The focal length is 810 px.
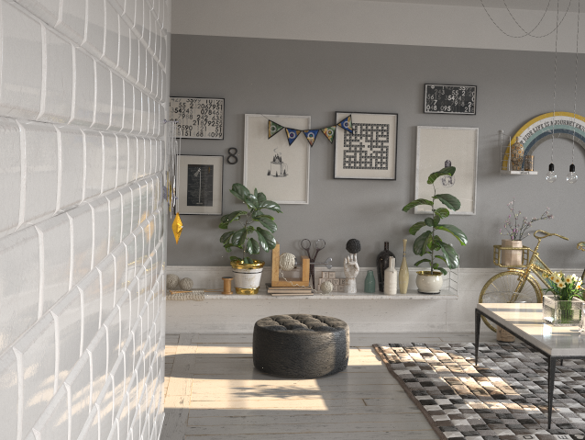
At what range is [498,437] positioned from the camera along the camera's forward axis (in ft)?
15.3

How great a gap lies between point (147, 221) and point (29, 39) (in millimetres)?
1511

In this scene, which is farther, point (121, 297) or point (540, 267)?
point (540, 267)

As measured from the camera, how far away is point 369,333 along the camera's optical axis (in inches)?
290

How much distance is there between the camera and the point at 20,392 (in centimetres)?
90

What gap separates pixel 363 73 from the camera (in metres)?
7.25

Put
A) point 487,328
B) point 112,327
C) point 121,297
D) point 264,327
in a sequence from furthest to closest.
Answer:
point 487,328, point 264,327, point 121,297, point 112,327

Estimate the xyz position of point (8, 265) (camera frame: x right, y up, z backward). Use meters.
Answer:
(-0.28, -0.04, -0.83)

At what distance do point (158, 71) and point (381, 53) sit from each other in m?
4.95

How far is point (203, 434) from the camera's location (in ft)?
15.6

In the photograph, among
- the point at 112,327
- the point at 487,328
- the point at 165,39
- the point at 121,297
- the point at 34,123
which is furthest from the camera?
the point at 487,328

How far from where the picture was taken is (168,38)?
301cm

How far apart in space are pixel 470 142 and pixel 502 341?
71.1 inches

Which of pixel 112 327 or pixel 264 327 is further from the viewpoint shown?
pixel 264 327

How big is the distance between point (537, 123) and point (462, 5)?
50.7 inches

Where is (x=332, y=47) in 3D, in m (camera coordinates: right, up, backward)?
(0.36, 1.54, -7.20)

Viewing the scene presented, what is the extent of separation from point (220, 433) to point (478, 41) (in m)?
4.37

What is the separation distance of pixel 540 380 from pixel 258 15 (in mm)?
3858

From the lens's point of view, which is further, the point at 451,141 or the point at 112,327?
the point at 451,141

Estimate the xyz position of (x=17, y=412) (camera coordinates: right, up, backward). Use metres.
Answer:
(-0.29, -0.20, -0.88)

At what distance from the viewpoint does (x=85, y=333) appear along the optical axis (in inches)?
51.4

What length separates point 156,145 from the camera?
2.58m

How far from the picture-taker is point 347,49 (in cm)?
722
